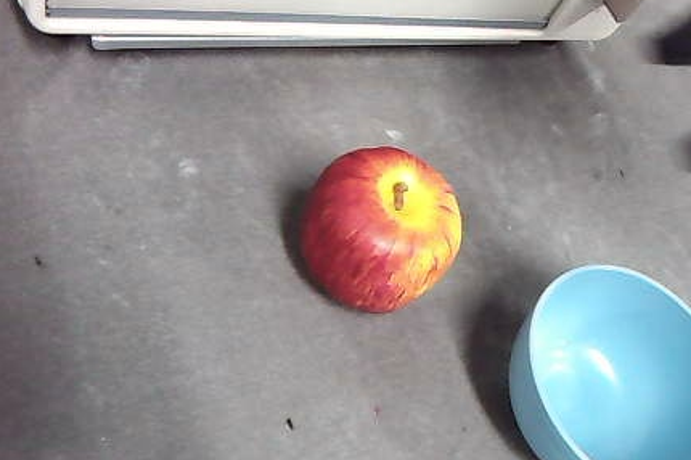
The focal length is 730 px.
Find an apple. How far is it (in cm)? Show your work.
Location: (381, 225)
Endpoints: (344, 303), (416, 158)
Apparent size = √((416 − 344)² + (303 − 158)²) = 162 px
Real size ≈ 7.6 cm
Depth = focal length × real size / apparent size = 730 × 7.6 / 162 = 34.2 cm
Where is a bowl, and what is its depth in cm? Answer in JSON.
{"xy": [621, 381], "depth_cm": 40.9}
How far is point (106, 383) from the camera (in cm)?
30.1
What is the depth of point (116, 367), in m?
0.306
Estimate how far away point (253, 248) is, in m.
0.357
